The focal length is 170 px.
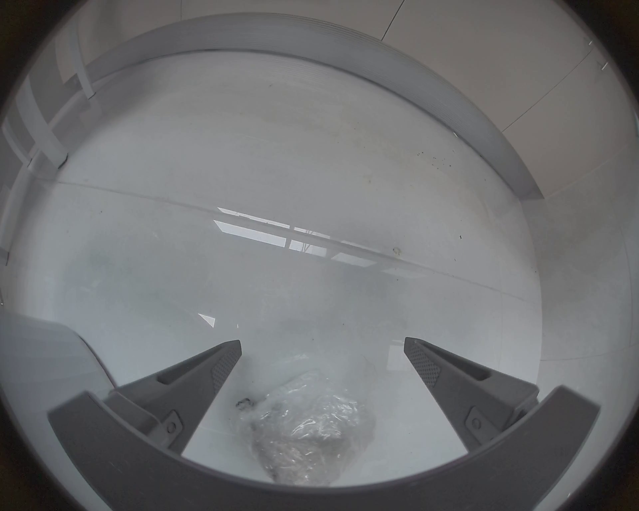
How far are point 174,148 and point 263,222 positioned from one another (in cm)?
14.0

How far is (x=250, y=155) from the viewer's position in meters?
0.151

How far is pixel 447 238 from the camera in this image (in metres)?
0.197

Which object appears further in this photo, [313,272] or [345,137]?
[345,137]

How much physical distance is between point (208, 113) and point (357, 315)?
0.939 ft

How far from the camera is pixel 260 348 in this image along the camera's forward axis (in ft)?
0.373

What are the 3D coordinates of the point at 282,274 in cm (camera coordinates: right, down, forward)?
(-2.8, 1.5, 13.2)

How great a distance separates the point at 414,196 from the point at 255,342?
9.24 inches

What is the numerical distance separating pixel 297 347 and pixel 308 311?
0.029m

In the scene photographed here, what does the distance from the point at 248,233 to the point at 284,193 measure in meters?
0.049

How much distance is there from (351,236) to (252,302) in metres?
0.102

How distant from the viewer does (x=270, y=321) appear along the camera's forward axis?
121 millimetres

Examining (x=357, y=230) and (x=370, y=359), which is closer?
(x=370, y=359)

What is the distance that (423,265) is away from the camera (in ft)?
0.565

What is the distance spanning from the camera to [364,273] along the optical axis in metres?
0.151

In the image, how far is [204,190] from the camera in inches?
5.16

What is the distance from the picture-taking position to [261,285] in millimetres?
126

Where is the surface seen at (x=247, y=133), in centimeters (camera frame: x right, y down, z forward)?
(-7.9, -13.4, 15.7)

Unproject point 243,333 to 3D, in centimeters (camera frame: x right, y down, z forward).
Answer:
(-5.5, 5.7, 11.3)

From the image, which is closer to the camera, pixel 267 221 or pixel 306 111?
pixel 267 221

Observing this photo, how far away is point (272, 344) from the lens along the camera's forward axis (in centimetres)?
11.7
